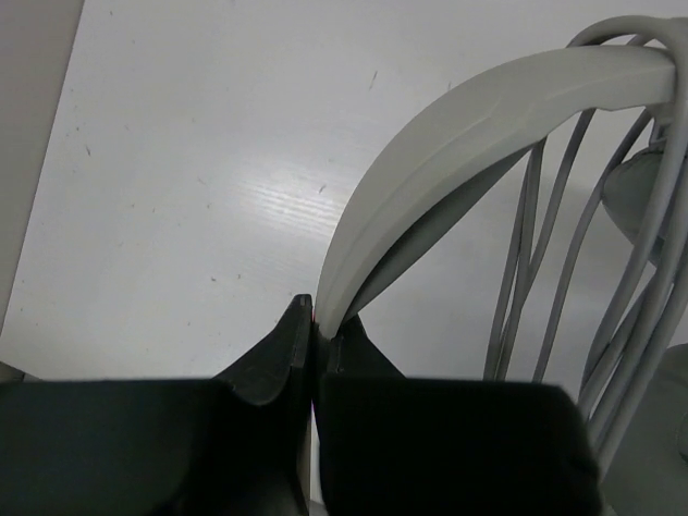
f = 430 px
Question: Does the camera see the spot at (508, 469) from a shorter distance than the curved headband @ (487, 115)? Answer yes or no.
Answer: Yes.

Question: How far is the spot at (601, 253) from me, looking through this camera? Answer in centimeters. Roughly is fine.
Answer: The camera is 34 centimeters from the spot at (601, 253).

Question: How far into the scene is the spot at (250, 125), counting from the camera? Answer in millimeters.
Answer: Around 391 millimeters.

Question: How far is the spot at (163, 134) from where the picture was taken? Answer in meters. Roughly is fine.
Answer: It's 0.41 meters away.

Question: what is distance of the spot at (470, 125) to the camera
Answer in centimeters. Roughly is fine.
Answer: Depth: 9 centimeters.

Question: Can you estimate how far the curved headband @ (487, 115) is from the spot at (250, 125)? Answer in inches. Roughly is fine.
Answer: My estimate is 13 inches.

